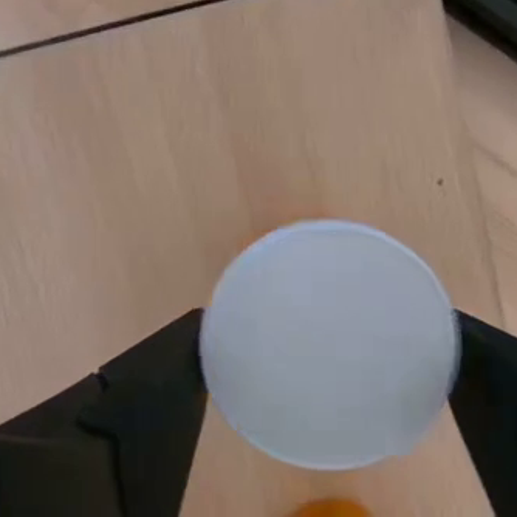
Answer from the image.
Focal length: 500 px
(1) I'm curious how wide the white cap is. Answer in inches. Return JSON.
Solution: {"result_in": 1.8}
